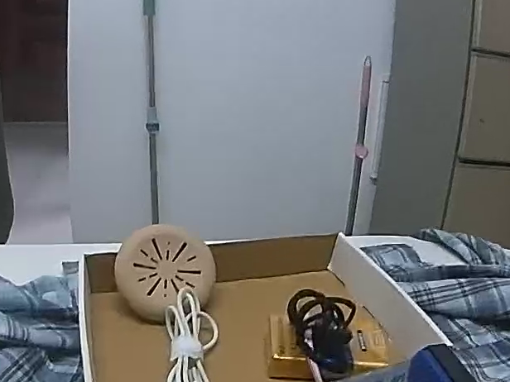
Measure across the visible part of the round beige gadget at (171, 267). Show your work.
Real size ≈ 8.2 cm
Endpoints: (117, 289), (210, 252)
Size in pixels = sqrt((210 - 117)^2 + (289 - 252)^2) = 100 px
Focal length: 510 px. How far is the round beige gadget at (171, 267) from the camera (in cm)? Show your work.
Distance from the camera = focal length * real size / size in pixels = 510 * 8.2 / 100 = 41.8 cm
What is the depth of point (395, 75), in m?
1.394
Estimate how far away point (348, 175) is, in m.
1.560
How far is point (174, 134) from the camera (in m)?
1.485
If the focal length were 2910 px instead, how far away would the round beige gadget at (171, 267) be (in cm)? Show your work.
Distance from the camera = focal length * real size / size in pixels = 2910 * 8.2 / 100 = 238.6 cm
